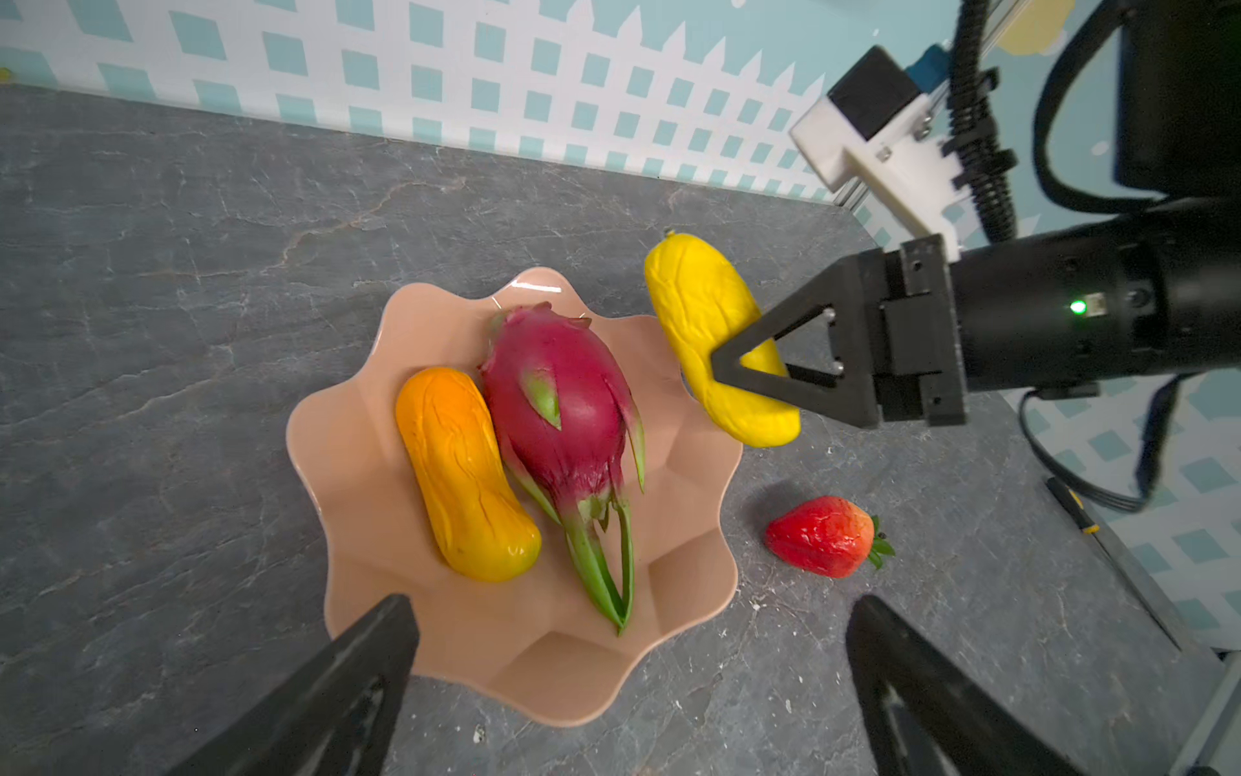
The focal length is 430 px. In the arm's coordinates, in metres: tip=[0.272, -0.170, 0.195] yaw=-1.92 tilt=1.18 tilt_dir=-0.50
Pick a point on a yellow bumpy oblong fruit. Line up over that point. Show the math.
Yellow bumpy oblong fruit: at (704, 302)
Going straight down, the gripper lands at: (522, 691)
Gap right in the picture ≈ 0.055 m
Gap up in the picture ≈ 0.148 m
Picture right, in the arm's axes = (cos(yaw), sin(yaw)) = (cos(-1.92), sin(-1.92)) = (-0.342, -0.940)
Picture up, in the arm's axes = (-sin(yaw), cos(yaw)) = (0.940, -0.342)
Move = gap right * picture right + gap up * picture up = 0.055 * (-0.342, -0.940) + 0.148 * (0.940, -0.342) = (0.120, -0.102) m
New position = tip + move = (0.272, -0.170) + (0.120, -0.102) = (0.392, -0.272) m
Length of the move = sqrt(0.120^2 + (-0.102)^2) = 0.157 m
Already lined up (within 0.02 m)? 0.157 >= 0.02, so no
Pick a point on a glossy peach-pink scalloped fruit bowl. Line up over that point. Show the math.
Glossy peach-pink scalloped fruit bowl: at (519, 637)
Going straight down, the gripper lands at: (522, 691)
Gap right in the picture ≈ 0.000 m
Gap up in the picture ≈ 0.023 m
Picture right, in the arm's axes = (cos(yaw), sin(yaw)) = (cos(-1.92), sin(-1.92)) = (-0.342, -0.940)
Picture up, in the arm's axes = (-sin(yaw), cos(yaw)) = (0.940, -0.342)
Move = gap right * picture right + gap up * picture up = 0.000 * (-0.342, -0.940) + 0.023 * (0.940, -0.342) = (0.022, -0.008) m
New position = tip + move = (0.272, -0.170) + (0.022, -0.008) = (0.294, -0.178) m
Length of the move = sqrt(0.022^2 + (-0.008)^2) = 0.023 m
Already lined up (within 0.02 m)? 0.023 >= 0.02, so no
